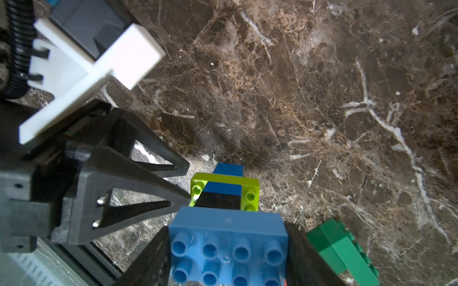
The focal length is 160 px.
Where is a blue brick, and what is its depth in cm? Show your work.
Position in the image: (229, 245)
Edges: (170, 244), (287, 252)
Size in pixels = √((287 − 170)² + (252 − 244)²) = 117 px
Real size ≈ 6.0 cm
Depth = focal length × real size / size in pixels = 160 × 6.0 / 117 = 8.2 cm
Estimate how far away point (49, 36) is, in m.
0.079
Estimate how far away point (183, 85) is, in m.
0.194
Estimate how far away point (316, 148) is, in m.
0.189
